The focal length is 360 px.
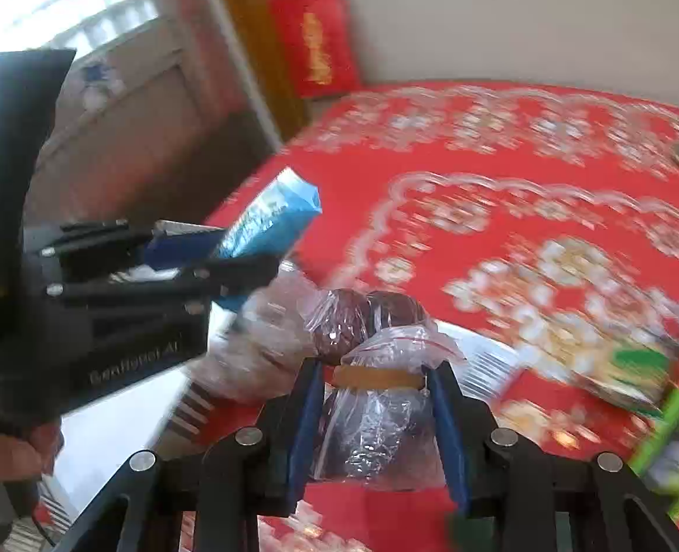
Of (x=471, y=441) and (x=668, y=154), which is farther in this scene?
(x=668, y=154)

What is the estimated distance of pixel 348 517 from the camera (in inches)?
6.81

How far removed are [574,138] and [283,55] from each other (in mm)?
609

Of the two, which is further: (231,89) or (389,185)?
(231,89)

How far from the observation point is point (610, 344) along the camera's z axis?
16.6 centimetres

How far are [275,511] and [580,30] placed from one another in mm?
655

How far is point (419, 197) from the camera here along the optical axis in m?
0.343

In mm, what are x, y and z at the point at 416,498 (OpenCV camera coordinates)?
(40, 123, 169)

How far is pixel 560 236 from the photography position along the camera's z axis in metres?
0.256

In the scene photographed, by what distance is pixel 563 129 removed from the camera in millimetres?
362

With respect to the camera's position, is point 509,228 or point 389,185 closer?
point 509,228

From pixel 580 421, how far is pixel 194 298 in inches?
8.25

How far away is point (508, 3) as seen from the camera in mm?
406

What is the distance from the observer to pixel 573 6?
34.6cm

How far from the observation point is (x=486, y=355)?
198mm

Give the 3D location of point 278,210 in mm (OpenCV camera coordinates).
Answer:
(-31, -33, 177)

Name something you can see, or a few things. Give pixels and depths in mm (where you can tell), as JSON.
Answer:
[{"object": "green box", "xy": [671, 446]}, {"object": "packet", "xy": [272, 221], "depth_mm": 175}]

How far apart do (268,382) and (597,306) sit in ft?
0.772
